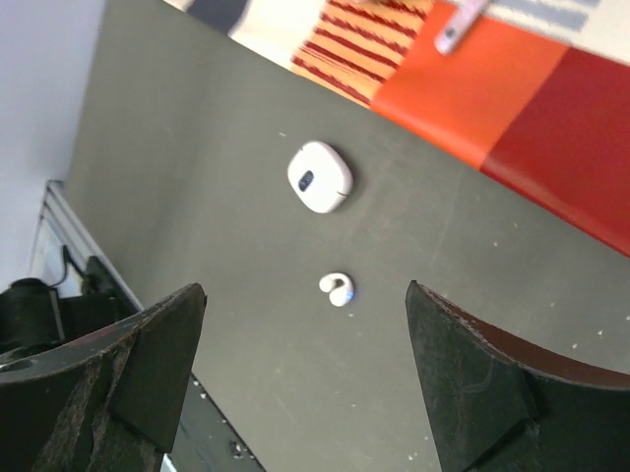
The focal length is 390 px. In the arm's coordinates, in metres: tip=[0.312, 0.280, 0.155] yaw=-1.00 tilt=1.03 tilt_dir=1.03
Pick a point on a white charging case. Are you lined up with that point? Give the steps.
White charging case: at (320, 177)
Spot straight below the gripper: (432, 269)
Gap right in the image ≈ -0.079 m
Gap up in the image ≈ 0.068 m
Image right, in the arm's axes = (cos(yaw), sin(yaw)) = (cos(-1.00), sin(-1.00)) = (0.540, -0.841)
Image up, in the arm's axes = (-sin(yaw), cos(yaw)) = (0.841, 0.540)
Move = gap right × image right + gap up × image up = -0.079 × (0.540, -0.841) + 0.068 × (0.841, 0.540) = (0.015, 0.103) m
Target = tip + move = (0.312, 0.280) + (0.015, 0.103) = (0.327, 0.383) m
Distance to move = √(0.015² + 0.103²) = 0.104 m
Lined up (within 0.02 m)? 0.104 ≥ 0.02, so no
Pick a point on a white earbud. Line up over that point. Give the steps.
White earbud: at (336, 284)
Spot straight below the gripper: (432, 269)
Gap right in the image ≈ -0.079 m
Gap up in the image ≈ -0.016 m
Image right, in the arm's axes = (cos(yaw), sin(yaw)) = (cos(-1.00), sin(-1.00)) = (0.540, -0.841)
Image up, in the arm's axes = (-sin(yaw), cos(yaw)) = (0.841, 0.540)
Move = gap right × image right + gap up × image up = -0.079 × (0.540, -0.841) + (-0.016) × (0.841, 0.540) = (-0.056, 0.058) m
Target = tip + move = (0.312, 0.280) + (-0.056, 0.058) = (0.256, 0.338) m
Distance to move = √((-0.056)² + 0.058²) = 0.081 m
Lined up already (within 0.02 m)? 0.081 ≥ 0.02, so no
